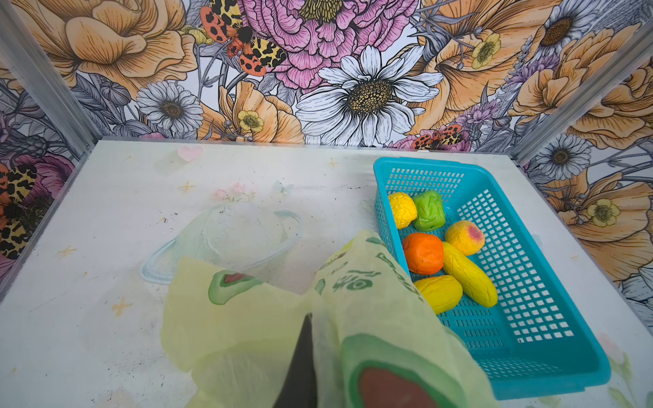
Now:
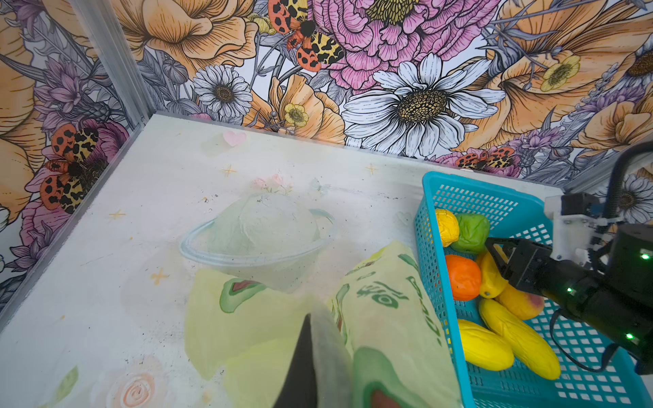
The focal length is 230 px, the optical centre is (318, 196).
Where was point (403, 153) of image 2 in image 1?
[362, 144]
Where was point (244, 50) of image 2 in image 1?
[184, 63]
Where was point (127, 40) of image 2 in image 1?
[55, 67]
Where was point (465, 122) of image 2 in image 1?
[412, 106]
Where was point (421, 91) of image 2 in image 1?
[366, 82]
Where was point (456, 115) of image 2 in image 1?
[403, 101]
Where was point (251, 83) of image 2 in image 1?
[198, 95]
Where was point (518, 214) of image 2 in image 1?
[466, 184]
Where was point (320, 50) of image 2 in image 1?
[262, 54]
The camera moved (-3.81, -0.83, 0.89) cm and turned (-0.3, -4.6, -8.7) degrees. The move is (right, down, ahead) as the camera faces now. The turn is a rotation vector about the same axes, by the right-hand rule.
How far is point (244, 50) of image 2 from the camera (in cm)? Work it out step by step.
Same point in image 1: (184, 63)
Lens distortion: small, but non-square pixels can throw off triangulation
Depth by eye ≈ 45.2 cm
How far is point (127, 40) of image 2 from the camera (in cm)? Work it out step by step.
Same point in image 1: (55, 67)
Lens distortion: small, but non-square pixels can throw off triangulation
Depth by eye ≈ 44.7 cm
